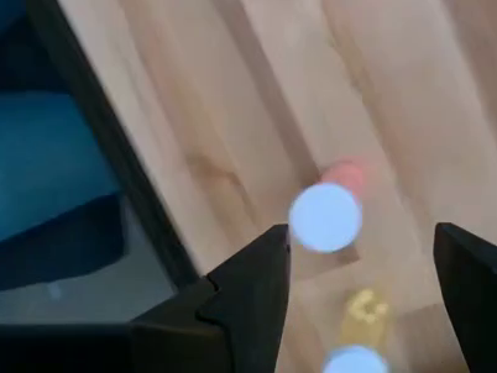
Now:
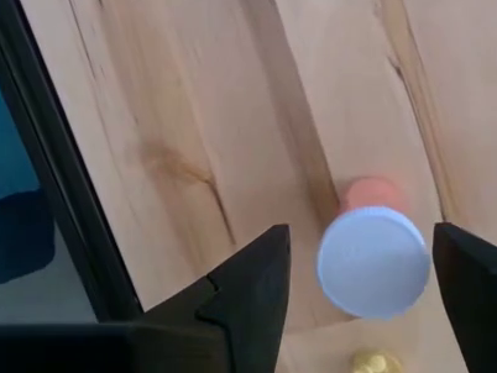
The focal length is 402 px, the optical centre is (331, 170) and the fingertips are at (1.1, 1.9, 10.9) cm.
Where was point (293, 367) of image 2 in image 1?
[307, 305]
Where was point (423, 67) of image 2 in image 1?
[371, 80]
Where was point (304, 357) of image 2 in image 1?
[314, 296]
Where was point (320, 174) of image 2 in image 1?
[308, 164]
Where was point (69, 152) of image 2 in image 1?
[137, 162]
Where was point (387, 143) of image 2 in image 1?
[352, 137]
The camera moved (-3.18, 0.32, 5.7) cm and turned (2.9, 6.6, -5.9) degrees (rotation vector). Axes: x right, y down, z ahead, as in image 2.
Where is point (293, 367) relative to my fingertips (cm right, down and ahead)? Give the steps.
In image 1: (307, 305)
Lens distortion: small
Without the rotation = (307, 305) rotated by (-2.9, -6.6, 5.9) degrees = (244, 325)
Disparity in x = 244 - 293 = -49 px
Pixels from centre = 244 - 331 = -87 px
Depth = (focal length * move right - pixels from centre * move ahead) / disparity = (402 * (-3.18) - (-87) * 5.7) / (-49) = (-1278.36 - (-495.9)) / (-49) = -782.46 / (-49) = 16.0 cm
Right of the camera = (x - centre x) * depth / focal length = (293 - 331) * 16.0 / 402 = -1.5 cm
Down from the camera = (y - centre y) * depth / focal length = (367 - 170) * 16.0 / 402 = 7.8 cm
From the fingertips = (right, down, depth) - fingertips = (-1.5, 7.8, 16.0) - (1.1, 1.9, 10.9) = (-2.6, 5.9, 5.1) cm
If I closed now, would that point be between the fingertips? no
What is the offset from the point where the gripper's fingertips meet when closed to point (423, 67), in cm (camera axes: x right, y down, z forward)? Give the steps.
In image 1: (371, 80)
Lens distortion: small
Without the rotation = (371, 80) rotated by (-2.9, -6.6, 5.9) degrees = (332, 104)
Disparity in x = 332 - 423 = -91 px
Pixels from centre = 332 - 331 = 1 px
Depth = (focal length * move right - pixels from centre * move ahead) / disparity = (402 * (-3.18) - 1 * 5.7) / (-91) = (-1278.36 - 5.7) / (-91) = -1284.06 / (-91) = 14.1 cm
Right of the camera = (x - centre x) * depth / focal length = (423 - 331) * 14.1 / 402 = 3.2 cm
Down from the camera = (y - centre y) * depth / focal length = (67 - 170) * 14.1 / 402 = -3.6 cm
From the fingertips = (right, down, depth) - fingertips = (3.2, -3.6, 14.1) - (1.1, 1.9, 10.9) = (2.1, -5.5, 3.2) cm
If I closed now, would that point be between the fingertips? no
